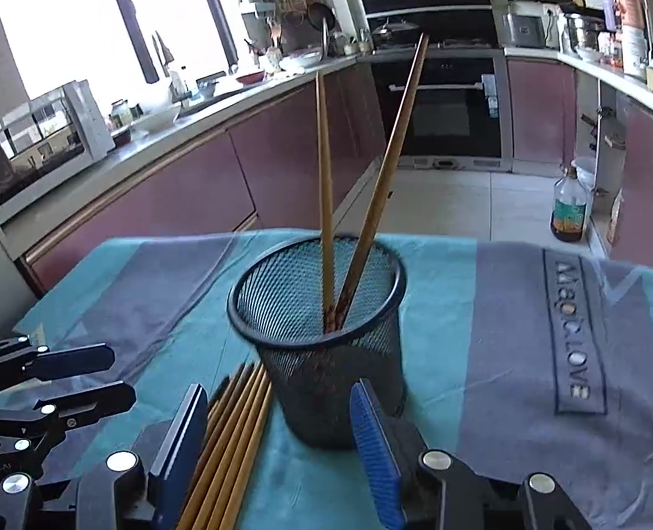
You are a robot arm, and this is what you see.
What's the camera depth reading for the surface at (420, 501)?
=> About 0.07 metres.
Estimate the distance between the camera and the surface at (118, 136).
=> About 0.99 metres.
Can you estimate how far the surface at (307, 479) is from the surface at (445, 9)?
=> About 2.63 metres.
Can you tell how far the surface at (307, 479) is from the camera?
=> About 0.18 metres.
Let me know the depth of the surface at (385, 22).
=> About 2.09 metres.
